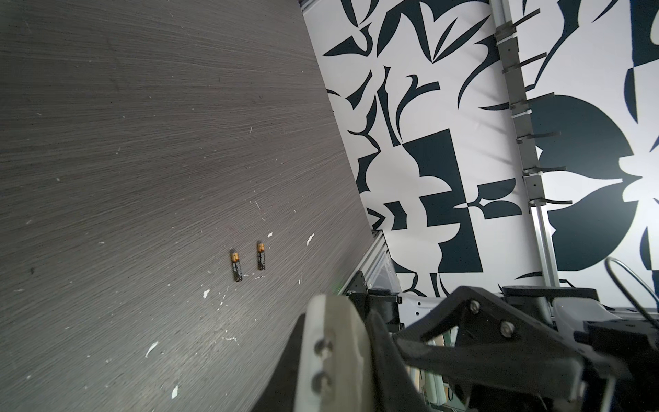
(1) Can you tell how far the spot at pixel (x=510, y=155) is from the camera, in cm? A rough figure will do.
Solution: 58 cm.
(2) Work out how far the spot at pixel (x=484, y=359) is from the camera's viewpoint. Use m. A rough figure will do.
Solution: 0.10 m.
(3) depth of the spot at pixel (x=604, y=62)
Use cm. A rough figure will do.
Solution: 46 cm.
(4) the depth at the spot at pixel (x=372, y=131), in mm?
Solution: 731 mm.
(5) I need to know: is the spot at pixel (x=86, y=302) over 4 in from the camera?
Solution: Yes.
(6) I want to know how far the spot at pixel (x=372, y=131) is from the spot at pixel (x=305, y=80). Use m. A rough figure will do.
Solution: 0.25 m.
